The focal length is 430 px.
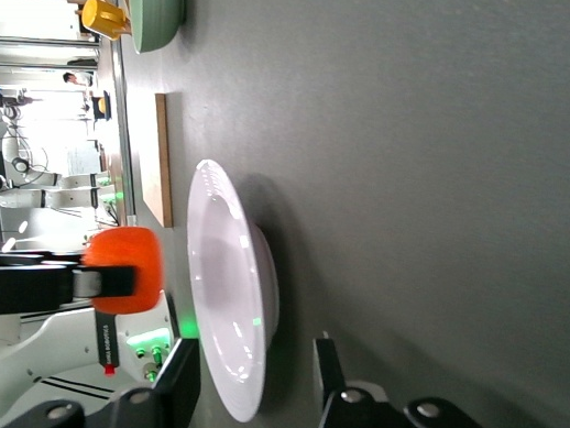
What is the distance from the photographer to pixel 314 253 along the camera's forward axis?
0.879 ft

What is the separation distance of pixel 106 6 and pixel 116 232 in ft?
2.51

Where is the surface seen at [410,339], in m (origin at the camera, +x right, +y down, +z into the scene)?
(0.056, 0.056, 0.191)

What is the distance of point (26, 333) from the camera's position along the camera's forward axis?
812mm

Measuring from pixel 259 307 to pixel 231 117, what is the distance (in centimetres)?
19.7

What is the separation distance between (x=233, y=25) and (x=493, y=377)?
330 mm

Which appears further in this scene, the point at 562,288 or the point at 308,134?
the point at 308,134

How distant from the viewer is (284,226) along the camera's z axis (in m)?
0.30

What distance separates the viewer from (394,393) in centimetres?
20.5

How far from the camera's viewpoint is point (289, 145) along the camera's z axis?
0.29m

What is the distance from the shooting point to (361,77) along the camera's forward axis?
0.681 feet

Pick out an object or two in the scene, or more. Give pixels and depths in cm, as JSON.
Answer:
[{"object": "orange", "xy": [125, 243], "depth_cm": 36.9}, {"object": "plate", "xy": [232, 294], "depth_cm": 39.9}]

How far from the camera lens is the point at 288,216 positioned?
298mm

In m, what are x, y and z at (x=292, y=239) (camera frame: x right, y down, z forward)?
(0.005, 0.018, 0.296)

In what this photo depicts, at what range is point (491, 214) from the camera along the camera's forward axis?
147 mm

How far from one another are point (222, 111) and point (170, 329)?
0.55 meters

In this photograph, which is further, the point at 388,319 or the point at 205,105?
the point at 205,105

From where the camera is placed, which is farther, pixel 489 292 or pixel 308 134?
pixel 308 134
